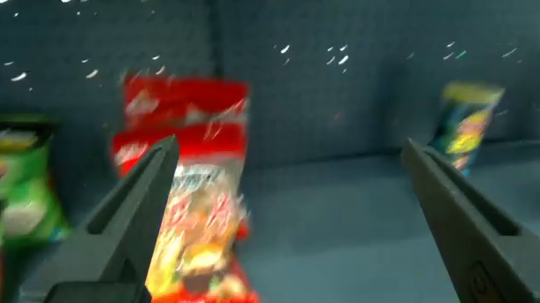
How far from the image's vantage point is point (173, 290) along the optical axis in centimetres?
30.3

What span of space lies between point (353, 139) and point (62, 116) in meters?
0.436

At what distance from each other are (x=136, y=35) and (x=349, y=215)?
1.303 ft

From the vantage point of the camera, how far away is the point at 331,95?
0.453 m

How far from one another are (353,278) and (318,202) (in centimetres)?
15.3

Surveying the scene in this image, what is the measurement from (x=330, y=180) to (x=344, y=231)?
4.25 inches

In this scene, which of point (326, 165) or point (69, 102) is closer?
point (69, 102)

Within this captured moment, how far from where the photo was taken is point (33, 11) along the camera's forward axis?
13.12 inches

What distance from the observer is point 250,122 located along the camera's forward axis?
17.33 inches

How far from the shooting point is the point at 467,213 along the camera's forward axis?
0.082 meters

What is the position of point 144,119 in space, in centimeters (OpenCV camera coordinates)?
(-17.0, -4.3, 39.5)

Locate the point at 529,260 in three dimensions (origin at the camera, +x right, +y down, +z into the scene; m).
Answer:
(0.061, 0.026, 0.068)

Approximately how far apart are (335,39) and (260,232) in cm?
29.9

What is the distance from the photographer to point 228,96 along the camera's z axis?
1.327 feet

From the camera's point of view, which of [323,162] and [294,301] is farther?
[323,162]

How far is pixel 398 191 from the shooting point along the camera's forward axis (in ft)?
1.723

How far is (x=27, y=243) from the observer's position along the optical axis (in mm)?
390

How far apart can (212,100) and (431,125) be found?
0.393 metres

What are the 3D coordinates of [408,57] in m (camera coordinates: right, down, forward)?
(0.213, -0.144, 0.451)

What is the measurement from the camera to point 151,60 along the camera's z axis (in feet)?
1.240
